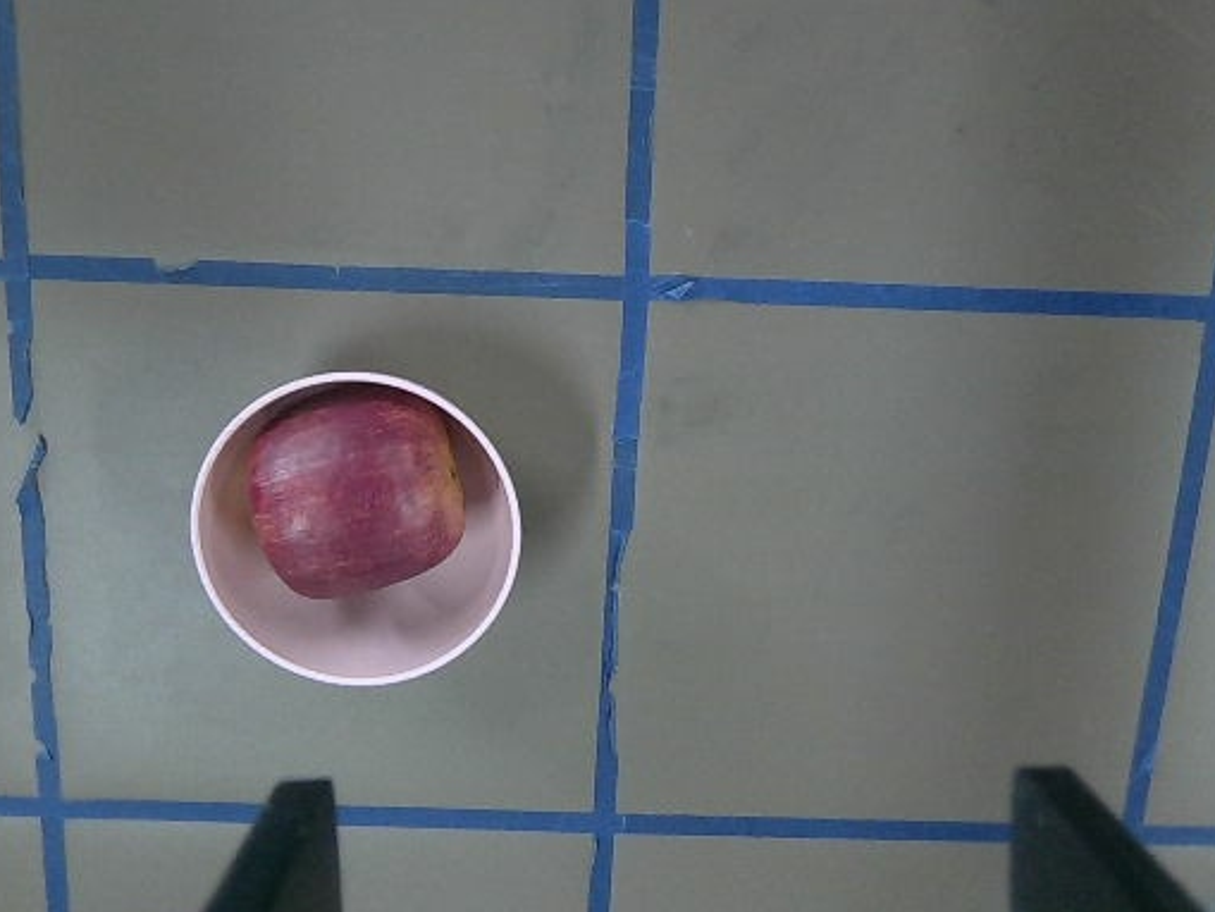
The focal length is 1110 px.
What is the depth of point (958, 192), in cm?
43.1
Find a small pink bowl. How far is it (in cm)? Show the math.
Location: (397, 633)
Endpoints: (192, 528), (519, 528)
Span in pixels = 519 − 192 = 327 px
Real span ≈ 11.8 cm
Distance from the camera = focal length × real span ÷ span in pixels = 1110 × 11.8 ÷ 327 = 40.1 cm
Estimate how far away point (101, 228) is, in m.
0.430
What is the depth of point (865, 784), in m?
0.485
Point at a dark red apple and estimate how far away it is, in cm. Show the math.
Location: (354, 473)
Endpoints: (254, 514), (455, 464)
Span in pixels = √((455 − 254)² + (514 − 464)²) = 207 px
Real span ≈ 7.3 cm
Distance from the camera = focal length × real span ÷ span in pixels = 1110 × 7.3 ÷ 207 = 39.1 cm
